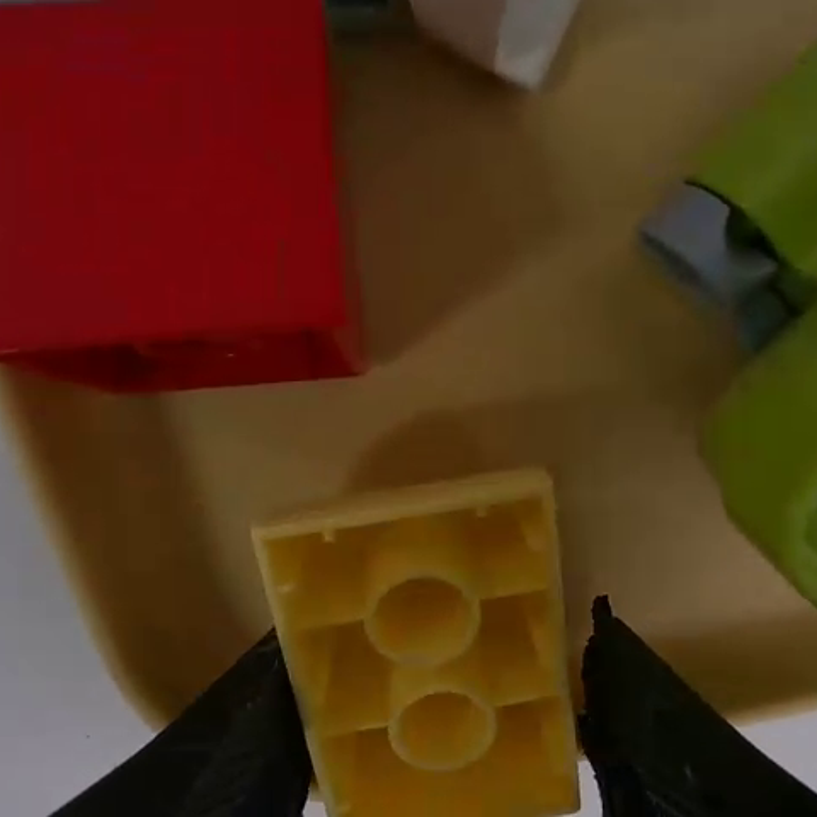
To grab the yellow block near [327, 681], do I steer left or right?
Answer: left
